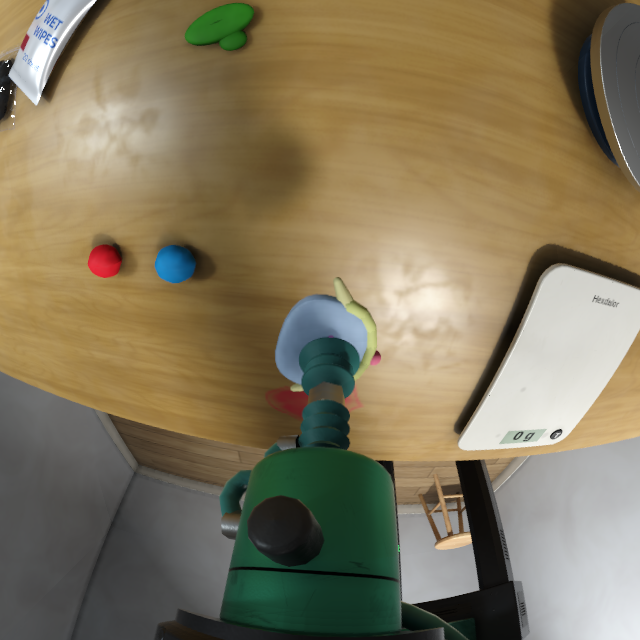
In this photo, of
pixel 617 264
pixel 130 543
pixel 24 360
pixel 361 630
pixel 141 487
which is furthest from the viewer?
pixel 141 487

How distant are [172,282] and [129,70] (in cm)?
16.3

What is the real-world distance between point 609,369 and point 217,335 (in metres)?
0.395

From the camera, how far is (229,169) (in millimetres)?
174

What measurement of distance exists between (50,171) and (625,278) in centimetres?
52.5

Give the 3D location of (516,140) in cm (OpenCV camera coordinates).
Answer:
(12.7, -11.6, 14.6)

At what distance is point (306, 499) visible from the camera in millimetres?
55

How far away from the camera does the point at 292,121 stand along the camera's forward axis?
0.513 ft

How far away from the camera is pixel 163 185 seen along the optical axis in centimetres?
18.0

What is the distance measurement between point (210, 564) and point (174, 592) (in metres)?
0.335

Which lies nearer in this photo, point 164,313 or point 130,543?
point 164,313

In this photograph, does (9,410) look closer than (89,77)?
No

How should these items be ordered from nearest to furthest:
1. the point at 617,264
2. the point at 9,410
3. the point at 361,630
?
the point at 361,630
the point at 617,264
the point at 9,410

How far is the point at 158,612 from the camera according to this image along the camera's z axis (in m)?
1.087

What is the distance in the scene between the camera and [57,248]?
0.208 meters

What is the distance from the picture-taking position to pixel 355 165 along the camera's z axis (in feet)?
0.556

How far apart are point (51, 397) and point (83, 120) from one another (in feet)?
5.518

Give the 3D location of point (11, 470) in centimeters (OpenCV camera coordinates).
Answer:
(-145.2, 70.9, 78.3)

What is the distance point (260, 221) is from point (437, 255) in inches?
4.79

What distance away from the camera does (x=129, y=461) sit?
6.129 feet

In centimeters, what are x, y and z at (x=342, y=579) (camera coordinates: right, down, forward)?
(0.4, 4.7, 4.1)

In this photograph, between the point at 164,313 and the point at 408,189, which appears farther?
the point at 164,313

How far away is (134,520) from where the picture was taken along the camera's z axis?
5.257ft
